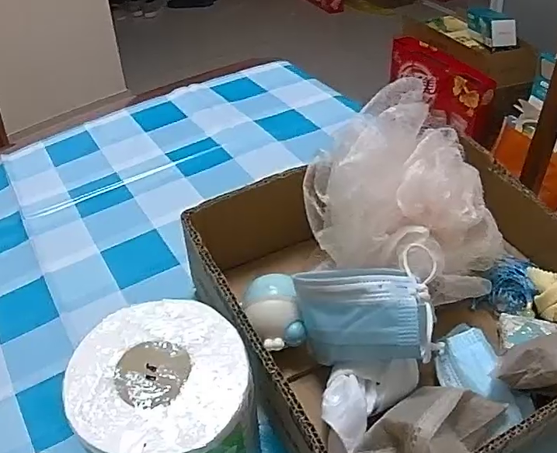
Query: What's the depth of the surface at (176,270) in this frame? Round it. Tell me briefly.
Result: The camera is 48 centimeters from the surface at (176,270).
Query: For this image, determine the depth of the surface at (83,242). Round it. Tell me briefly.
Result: Estimated at 51 centimeters.
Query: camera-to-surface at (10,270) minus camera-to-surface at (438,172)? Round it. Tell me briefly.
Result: 12 centimeters.
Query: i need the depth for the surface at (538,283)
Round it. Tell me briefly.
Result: The surface at (538,283) sits about 40 centimeters away.
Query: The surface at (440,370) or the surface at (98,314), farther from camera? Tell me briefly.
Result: The surface at (98,314) sits farther back.
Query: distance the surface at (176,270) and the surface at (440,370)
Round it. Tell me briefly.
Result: Roughly 23 centimeters in a straight line.
